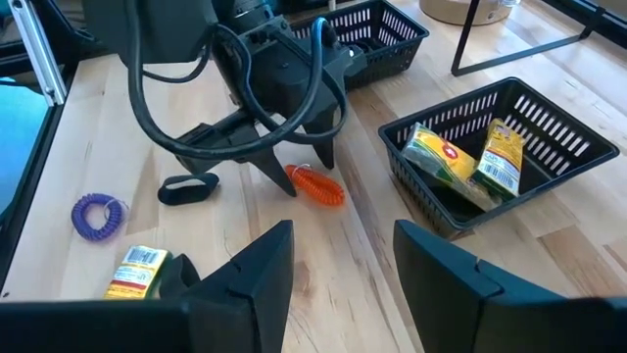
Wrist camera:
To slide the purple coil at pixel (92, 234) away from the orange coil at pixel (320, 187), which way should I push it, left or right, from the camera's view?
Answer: left
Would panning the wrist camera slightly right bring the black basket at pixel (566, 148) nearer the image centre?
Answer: yes
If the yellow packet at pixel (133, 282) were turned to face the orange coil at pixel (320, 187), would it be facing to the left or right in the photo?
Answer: right
